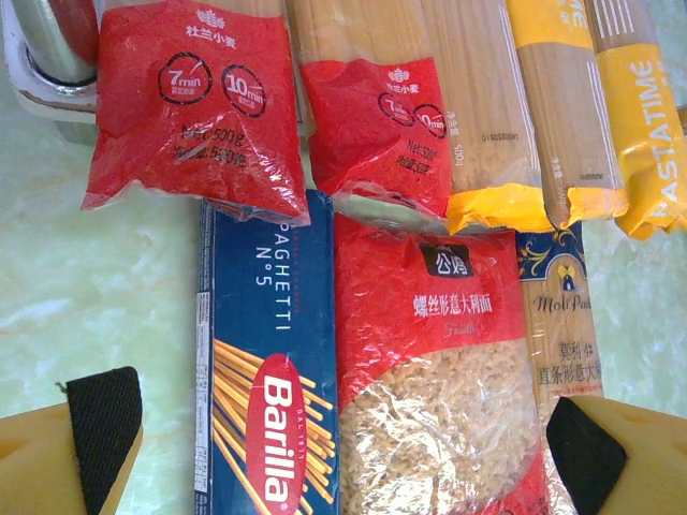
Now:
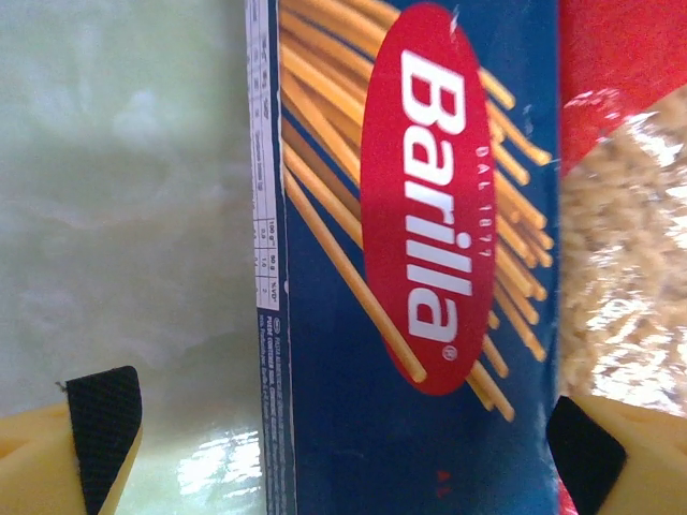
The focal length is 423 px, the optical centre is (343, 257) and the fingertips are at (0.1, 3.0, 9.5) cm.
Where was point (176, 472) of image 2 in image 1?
out of view
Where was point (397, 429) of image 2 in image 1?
out of view
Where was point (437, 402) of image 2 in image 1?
out of view
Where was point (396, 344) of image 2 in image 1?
[259, 505]
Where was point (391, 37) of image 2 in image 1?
[260, 370]
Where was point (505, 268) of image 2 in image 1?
[311, 462]
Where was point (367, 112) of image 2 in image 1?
[249, 403]
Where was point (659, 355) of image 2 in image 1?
[388, 494]
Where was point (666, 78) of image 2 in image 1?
[384, 364]
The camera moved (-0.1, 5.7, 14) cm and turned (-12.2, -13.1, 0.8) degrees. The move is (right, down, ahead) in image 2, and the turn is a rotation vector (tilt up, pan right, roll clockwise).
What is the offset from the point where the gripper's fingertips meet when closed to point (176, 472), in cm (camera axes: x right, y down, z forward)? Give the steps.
Match in image 1: out of view, so can't triangulate
Depth by eye ≈ 11.5 cm
Right of the camera = (x - centre x) * depth / focal length = (176 - 343) * 11.5 / 423 = -4.5 cm
Down from the camera = (y - centre y) * depth / focal length = (472 - 257) * 11.5 / 423 = 5.8 cm
Offset = (right, down, depth) - fingertips = (-4.5, 5.8, 11.5) - (0.1, 3.0, 9.5) = (-4.6, 2.8, 2.0) cm
Between the fingers? no
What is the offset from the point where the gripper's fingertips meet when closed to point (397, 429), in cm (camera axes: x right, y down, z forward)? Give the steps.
Match in image 1: out of view, so can't triangulate
Depth by eye ≈ 9.1 cm
Right of the camera = (x - centre x) * depth / focal length = (397 - 343) * 9.1 / 423 = 1.2 cm
Down from the camera = (y - centre y) * depth / focal length = (429 - 257) * 9.1 / 423 = 3.7 cm
Offset = (right, down, depth) - fingertips = (1.2, 3.7, 9.1) - (0.1, 3.0, 9.5) = (1.1, 0.7, -0.4) cm
Between the fingers? yes
